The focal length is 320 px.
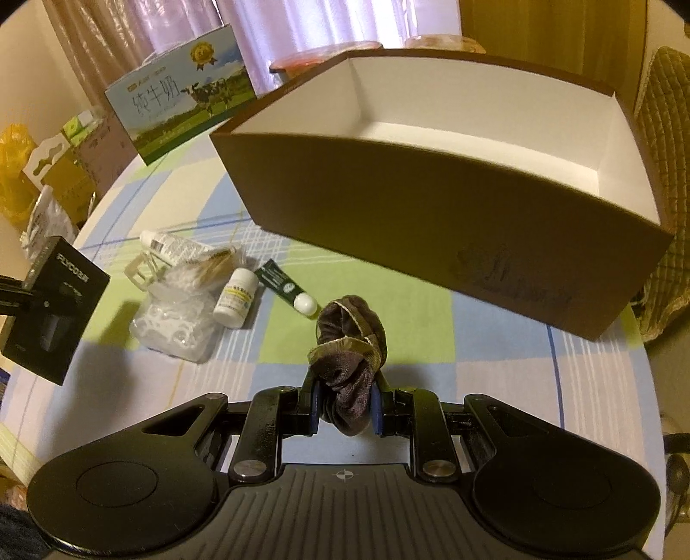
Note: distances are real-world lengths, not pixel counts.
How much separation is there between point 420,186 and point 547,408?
0.526 feet

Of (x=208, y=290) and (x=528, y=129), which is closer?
(x=208, y=290)

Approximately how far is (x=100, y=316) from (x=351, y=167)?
1.130ft

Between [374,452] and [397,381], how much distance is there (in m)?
0.049

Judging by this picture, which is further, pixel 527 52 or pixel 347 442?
pixel 527 52

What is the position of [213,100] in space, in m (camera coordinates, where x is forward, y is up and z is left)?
(0.515, 0.394, 0.258)

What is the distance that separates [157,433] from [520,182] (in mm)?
173

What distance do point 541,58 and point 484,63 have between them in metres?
0.417

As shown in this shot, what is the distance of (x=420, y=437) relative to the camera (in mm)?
69

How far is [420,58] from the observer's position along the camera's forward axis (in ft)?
0.961

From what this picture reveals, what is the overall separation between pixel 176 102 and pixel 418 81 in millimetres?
456

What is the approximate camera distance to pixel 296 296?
24.7 centimetres

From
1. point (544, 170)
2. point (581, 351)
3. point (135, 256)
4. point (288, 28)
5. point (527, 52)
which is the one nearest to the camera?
point (581, 351)

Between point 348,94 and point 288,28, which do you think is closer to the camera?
point 348,94

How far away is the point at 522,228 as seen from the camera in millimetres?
153

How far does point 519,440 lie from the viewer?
6.1 centimetres

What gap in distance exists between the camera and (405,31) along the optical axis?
38.70 inches

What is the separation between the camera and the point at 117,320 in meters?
0.302

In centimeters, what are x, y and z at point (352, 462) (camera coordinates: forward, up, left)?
(18.0, -10.1, -0.6)

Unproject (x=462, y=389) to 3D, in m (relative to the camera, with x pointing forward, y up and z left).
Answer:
(0.192, -0.059, -0.077)

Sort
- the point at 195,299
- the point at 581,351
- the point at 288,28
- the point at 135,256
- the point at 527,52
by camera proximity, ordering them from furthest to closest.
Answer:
the point at 288,28 → the point at 527,52 → the point at 135,256 → the point at 195,299 → the point at 581,351

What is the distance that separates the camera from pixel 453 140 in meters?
0.349

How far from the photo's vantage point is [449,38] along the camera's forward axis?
40.5 cm
